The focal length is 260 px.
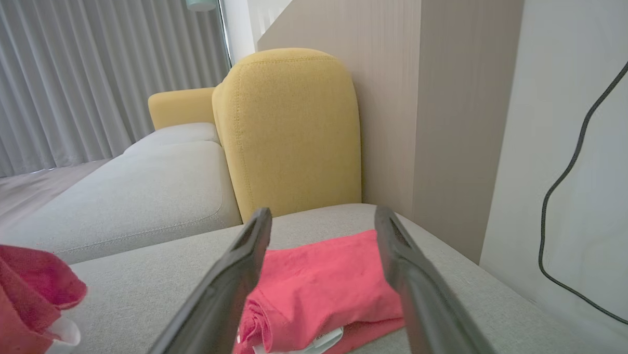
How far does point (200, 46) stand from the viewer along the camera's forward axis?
3320 mm

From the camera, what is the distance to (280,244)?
383 mm

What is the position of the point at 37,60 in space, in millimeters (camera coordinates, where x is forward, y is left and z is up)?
(2758, 3015, 1278)

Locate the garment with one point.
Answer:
[22, 294]

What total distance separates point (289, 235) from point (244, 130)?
0.813ft

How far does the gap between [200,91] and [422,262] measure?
294.3 centimetres

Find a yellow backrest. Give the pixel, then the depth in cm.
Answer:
(288, 132), 54.8 cm

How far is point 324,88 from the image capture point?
1.818ft

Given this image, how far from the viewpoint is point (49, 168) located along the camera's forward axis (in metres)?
3.036

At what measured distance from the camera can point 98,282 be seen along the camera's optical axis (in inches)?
12.86

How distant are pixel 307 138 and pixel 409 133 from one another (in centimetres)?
20.9

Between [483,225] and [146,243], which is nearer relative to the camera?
[146,243]

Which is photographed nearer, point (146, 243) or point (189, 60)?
point (146, 243)

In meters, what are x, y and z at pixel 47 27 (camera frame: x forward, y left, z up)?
(2.732, 2.865, 1.608)

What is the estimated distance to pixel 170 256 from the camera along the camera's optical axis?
37.6 cm

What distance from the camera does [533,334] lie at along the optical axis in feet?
0.705

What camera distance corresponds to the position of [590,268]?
17.28 inches

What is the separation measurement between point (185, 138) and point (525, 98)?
1.719 meters

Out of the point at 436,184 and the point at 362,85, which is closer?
the point at 436,184
